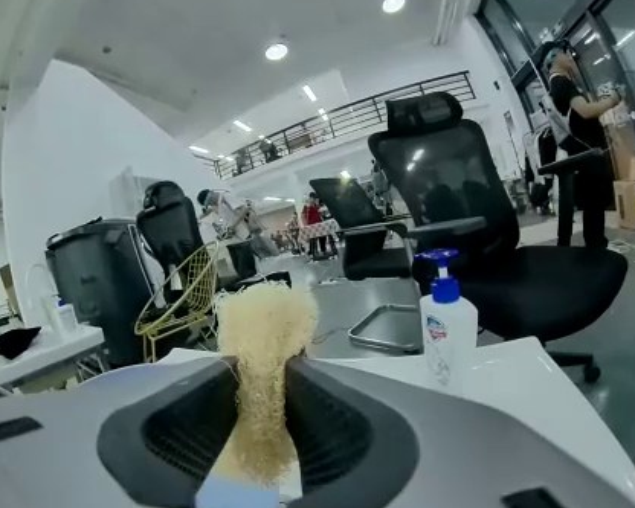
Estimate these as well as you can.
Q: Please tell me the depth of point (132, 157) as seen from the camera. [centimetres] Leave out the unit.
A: 234.6
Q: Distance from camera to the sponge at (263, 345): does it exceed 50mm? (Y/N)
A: Y
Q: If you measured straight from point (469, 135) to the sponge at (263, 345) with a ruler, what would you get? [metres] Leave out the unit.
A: 1.117
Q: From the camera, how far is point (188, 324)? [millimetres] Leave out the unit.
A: 819
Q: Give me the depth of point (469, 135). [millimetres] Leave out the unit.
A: 837
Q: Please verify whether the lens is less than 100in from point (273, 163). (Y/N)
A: N
